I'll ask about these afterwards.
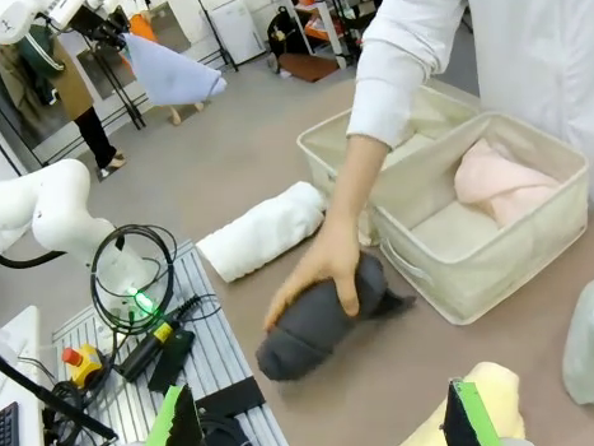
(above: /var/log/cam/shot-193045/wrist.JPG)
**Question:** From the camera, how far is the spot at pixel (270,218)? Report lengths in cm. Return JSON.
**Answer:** {"value_cm": 81.1}

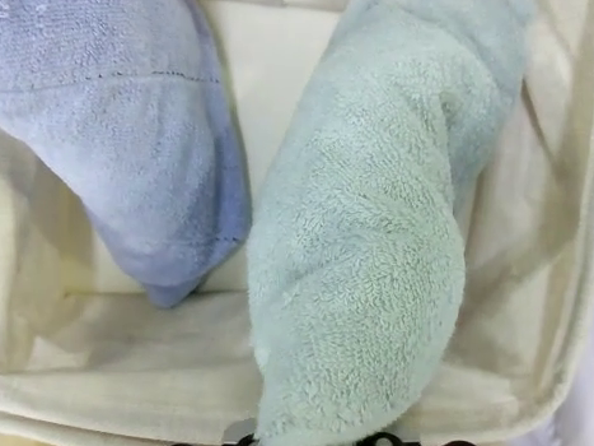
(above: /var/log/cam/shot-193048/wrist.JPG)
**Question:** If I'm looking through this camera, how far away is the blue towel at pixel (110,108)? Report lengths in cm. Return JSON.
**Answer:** {"value_cm": 16.1}

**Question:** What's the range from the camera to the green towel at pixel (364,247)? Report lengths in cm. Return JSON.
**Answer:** {"value_cm": 12.3}

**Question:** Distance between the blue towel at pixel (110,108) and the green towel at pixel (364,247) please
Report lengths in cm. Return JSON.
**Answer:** {"value_cm": 10.9}

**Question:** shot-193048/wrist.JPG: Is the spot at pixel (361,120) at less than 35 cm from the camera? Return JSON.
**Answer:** {"value": true}

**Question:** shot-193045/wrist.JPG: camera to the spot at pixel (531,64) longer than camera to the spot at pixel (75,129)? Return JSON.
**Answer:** {"value": false}

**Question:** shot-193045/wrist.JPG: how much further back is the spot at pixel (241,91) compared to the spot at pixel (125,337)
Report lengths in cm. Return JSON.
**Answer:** {"value_cm": 276.9}

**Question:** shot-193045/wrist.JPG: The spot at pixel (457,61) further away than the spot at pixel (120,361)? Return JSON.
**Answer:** {"value": true}

